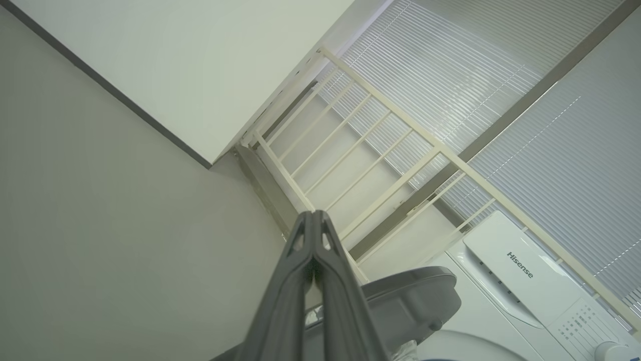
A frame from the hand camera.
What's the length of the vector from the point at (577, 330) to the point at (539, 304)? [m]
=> 0.071 meters.
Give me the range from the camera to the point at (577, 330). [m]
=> 0.398 meters.
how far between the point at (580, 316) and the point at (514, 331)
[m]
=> 0.114 meters.
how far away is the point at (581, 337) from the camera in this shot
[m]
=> 0.392 meters.
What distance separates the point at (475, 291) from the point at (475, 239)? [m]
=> 0.094 meters.
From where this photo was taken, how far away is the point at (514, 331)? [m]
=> 0.418 meters.
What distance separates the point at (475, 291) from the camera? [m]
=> 0.449 meters.
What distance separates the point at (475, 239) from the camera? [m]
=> 0.468 meters.
